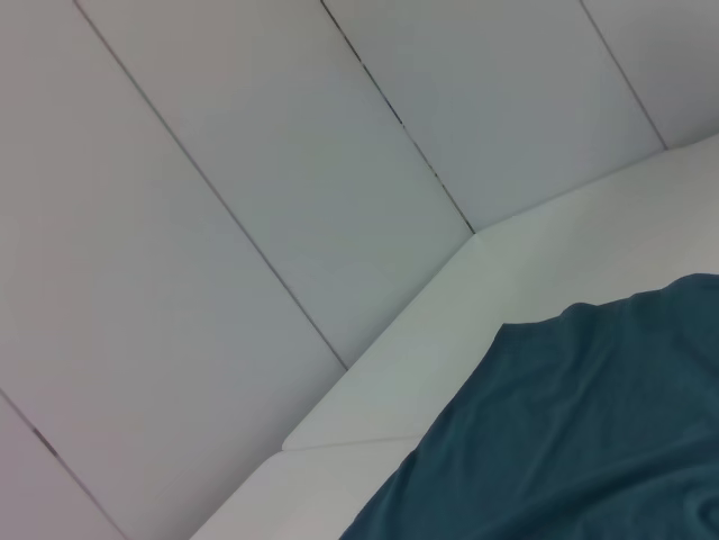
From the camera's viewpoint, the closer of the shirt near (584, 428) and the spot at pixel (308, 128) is the shirt near (584, 428).
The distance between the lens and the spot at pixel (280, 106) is 1115 millimeters.
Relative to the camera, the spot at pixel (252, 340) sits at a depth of 1049 millimeters.
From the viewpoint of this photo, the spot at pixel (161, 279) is 989 millimeters away.
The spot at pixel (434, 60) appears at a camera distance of 1123 millimeters.
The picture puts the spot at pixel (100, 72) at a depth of 967 millimeters.
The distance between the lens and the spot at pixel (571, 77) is 1006 millimeters.
